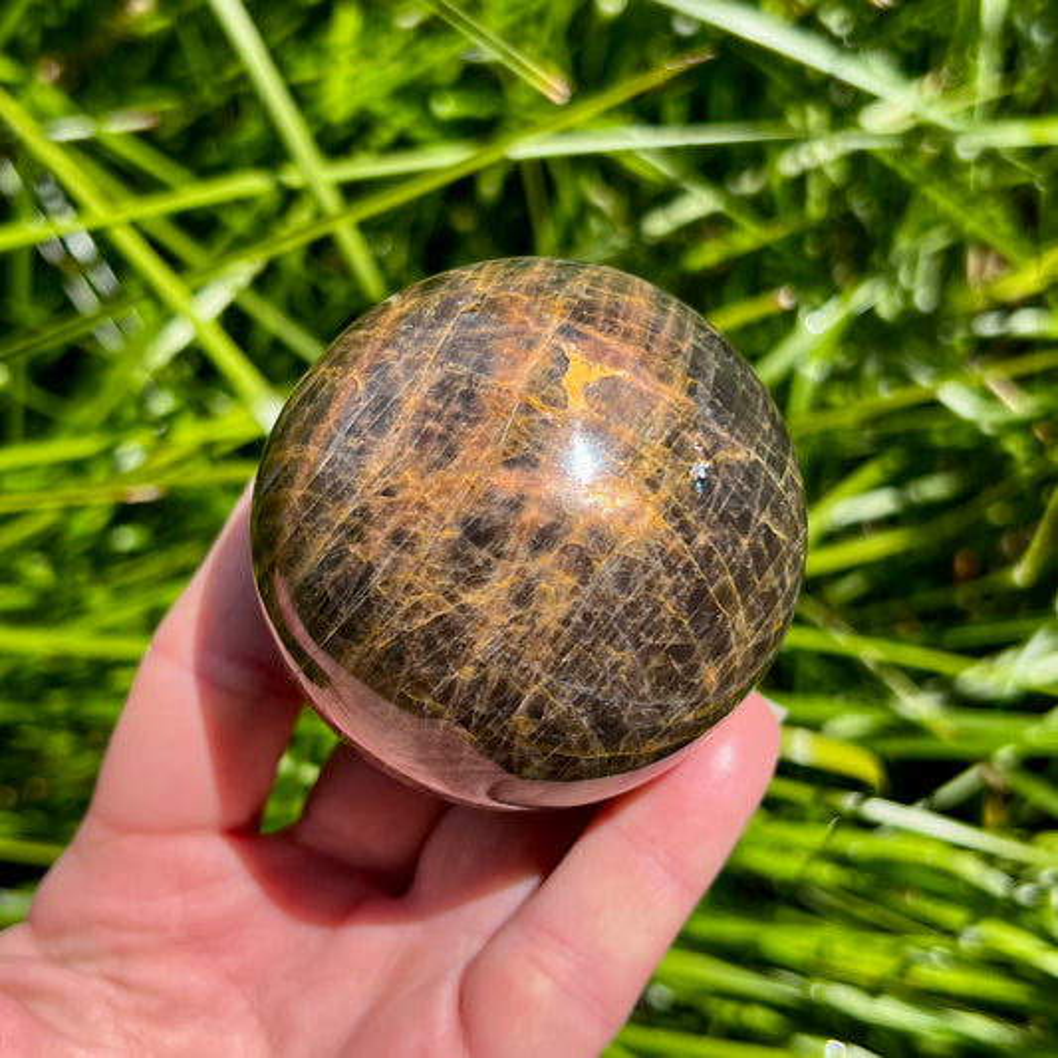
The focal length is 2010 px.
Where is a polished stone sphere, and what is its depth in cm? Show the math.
Location: (527, 532)
Opposite edges: (316, 707), (745, 362)
Size in pixels = √((745 − 316)² + (707 − 362)²) = 551 px
Real size ≈ 6.5 cm
Distance = focal length × real size / size in pixels = 2010 × 6.5 / 551 = 23.7 cm
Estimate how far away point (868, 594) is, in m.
0.328
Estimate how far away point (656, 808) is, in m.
0.267
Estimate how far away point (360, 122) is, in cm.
33.1
